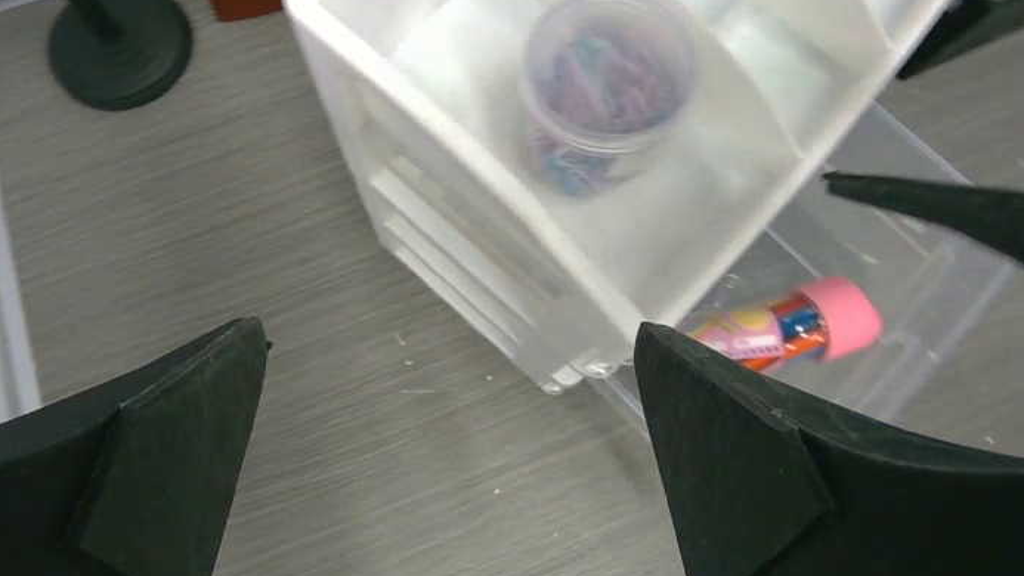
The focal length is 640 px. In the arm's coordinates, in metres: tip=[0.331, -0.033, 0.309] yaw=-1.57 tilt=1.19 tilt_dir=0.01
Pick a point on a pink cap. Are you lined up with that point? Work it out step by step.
Pink cap: pixel (851, 318)
Spot straight below the gripper: (461, 419)
Error right in the image ≈ 0.207 m
Error up in the image ≈ 0.042 m
Image right, in the arm's axes = (cos(yaw), sin(yaw)) = (cos(-1.57), sin(-1.57)) = (0.001, -1.000)
Image up, in the arm's axes = (-sin(yaw), cos(yaw)) = (1.000, 0.001)
Move = error right · image right + error up · image up = 0.207 · (0.001, -1.000) + 0.042 · (1.000, 0.001) = (0.042, -0.207) m
Goal = tip + move = (0.331, -0.033) + (0.042, -0.207) = (0.373, -0.240) m
Length of the move = √(0.042² + (-0.207)²) = 0.211 m
Lined up (within 0.02 m)? 0.211 ≥ 0.02, so no
